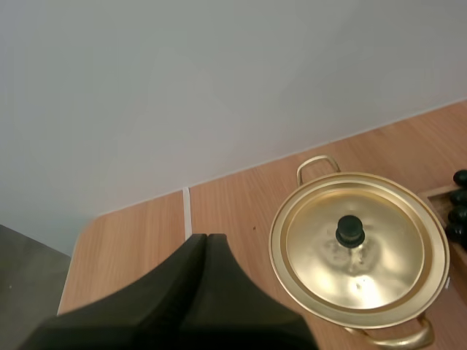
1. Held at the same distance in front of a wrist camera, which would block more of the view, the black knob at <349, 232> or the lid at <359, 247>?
the lid
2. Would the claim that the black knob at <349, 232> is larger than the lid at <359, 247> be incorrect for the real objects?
yes
